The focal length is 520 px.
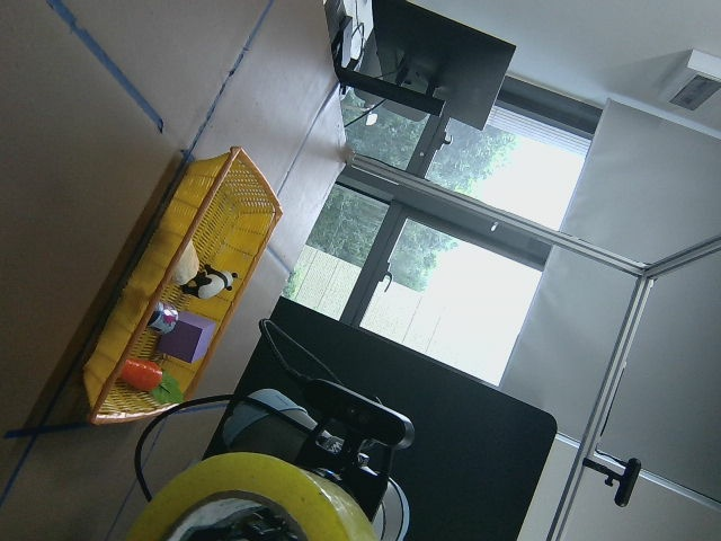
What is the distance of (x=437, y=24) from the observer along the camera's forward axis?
109.5cm

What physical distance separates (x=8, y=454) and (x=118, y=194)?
0.33 metres

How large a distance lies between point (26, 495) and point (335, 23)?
1.12 m

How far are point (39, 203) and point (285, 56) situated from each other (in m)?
0.52

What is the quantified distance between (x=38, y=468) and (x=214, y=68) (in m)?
0.57

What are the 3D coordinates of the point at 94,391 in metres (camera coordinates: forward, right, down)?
(0.641, -0.327, 0.145)

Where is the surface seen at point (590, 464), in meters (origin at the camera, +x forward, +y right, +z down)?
(1.317, 0.578, 0.482)

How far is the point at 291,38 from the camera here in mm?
877

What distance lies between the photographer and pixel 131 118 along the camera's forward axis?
1.887ft

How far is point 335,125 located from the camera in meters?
1.32

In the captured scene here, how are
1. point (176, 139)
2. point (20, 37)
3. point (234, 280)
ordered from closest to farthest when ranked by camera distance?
point (20, 37)
point (176, 139)
point (234, 280)

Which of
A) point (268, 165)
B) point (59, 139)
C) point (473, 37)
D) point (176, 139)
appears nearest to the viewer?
point (59, 139)

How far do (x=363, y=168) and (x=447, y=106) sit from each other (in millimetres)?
296

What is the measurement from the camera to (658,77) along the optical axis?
94.71 inches

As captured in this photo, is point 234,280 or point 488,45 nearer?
point 234,280

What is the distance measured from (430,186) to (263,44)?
79.9 centimetres

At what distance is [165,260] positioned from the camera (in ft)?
2.22

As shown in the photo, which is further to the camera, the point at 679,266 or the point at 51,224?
the point at 679,266

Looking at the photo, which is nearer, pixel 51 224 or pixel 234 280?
pixel 51 224

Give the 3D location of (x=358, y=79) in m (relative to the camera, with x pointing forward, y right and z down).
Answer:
(1.322, -0.006, -0.490)

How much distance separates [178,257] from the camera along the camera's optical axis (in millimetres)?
667

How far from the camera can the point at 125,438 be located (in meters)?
0.89

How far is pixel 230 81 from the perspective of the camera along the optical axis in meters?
0.74
